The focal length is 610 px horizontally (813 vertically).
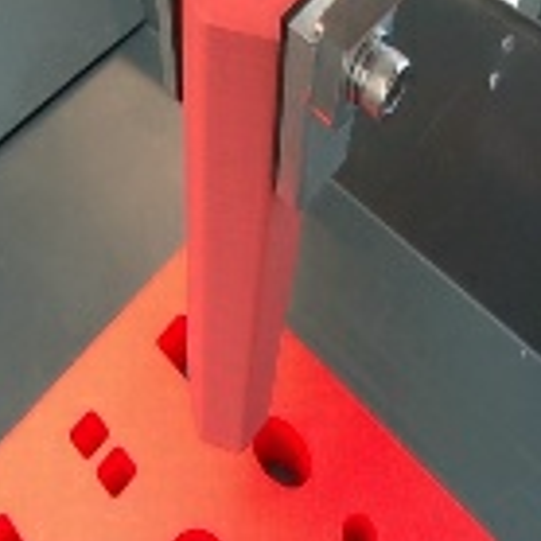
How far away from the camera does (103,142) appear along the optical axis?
51.1 centimetres

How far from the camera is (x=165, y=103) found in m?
0.533

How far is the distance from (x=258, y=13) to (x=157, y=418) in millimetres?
261

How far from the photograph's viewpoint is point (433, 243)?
456 mm

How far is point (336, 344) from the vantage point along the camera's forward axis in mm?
433

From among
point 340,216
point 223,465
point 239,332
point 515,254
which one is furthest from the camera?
point 340,216

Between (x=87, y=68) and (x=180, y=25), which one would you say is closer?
(x=180, y=25)

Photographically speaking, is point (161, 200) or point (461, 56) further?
point (161, 200)

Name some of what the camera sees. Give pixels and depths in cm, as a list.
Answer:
- bar [239,251]: 15.3 cm

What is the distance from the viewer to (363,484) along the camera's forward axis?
1.112 feet

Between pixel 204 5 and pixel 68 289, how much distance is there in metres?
0.359

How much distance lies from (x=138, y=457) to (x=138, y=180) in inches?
8.12

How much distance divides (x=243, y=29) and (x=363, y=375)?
326mm

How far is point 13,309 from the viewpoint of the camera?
1.431 feet

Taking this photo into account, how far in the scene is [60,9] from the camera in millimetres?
532

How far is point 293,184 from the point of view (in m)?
0.131

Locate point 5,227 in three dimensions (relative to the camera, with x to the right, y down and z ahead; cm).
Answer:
(-21.2, -2.6, 46.9)

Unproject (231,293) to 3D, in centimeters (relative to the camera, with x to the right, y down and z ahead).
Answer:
(-1.1, 0.5, 16.4)
